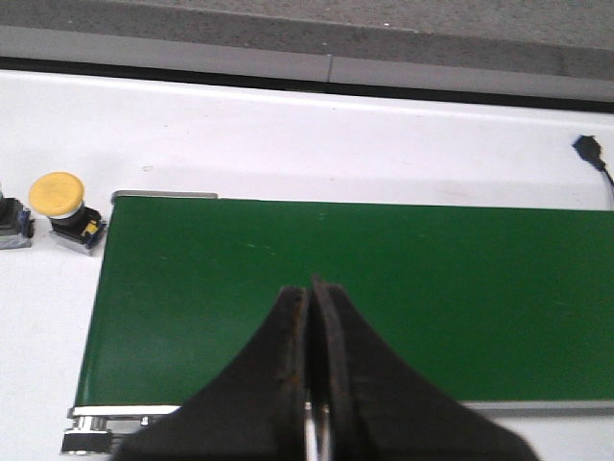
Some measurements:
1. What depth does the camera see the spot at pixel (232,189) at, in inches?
17.8 inches.
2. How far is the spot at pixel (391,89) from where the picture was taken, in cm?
52.7 centimeters.
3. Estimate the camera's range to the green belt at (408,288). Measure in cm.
34.7 centimeters.
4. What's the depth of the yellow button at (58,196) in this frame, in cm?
34.7 centimeters.
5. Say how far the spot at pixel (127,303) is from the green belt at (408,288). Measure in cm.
19.8 centimeters.
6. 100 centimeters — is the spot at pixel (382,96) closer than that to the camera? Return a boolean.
True
